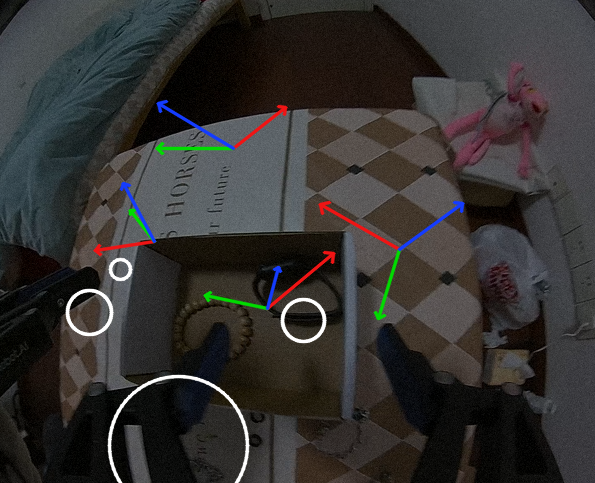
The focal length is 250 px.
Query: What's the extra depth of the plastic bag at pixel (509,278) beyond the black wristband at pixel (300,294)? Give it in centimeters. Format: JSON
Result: {"result_cm": 19.1}
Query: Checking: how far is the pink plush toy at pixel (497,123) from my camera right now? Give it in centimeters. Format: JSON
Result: {"result_cm": 46.9}
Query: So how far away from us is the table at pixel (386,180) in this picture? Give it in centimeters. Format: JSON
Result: {"result_cm": 25.0}
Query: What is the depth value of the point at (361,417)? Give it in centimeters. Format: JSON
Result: {"result_cm": 17.2}
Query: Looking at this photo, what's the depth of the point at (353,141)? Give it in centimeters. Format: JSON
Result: {"result_cm": 27.6}
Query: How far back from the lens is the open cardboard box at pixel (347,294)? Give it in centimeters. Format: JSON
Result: {"result_cm": 14.5}
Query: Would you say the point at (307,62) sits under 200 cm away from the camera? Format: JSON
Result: {"result": true}
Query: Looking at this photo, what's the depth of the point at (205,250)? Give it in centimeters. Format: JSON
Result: {"result_cm": 20.5}
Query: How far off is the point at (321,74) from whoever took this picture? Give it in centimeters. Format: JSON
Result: {"result_cm": 104.0}
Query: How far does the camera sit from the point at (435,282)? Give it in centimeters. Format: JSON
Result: {"result_cm": 20.4}
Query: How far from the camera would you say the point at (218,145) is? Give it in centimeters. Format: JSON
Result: {"result_cm": 31.0}
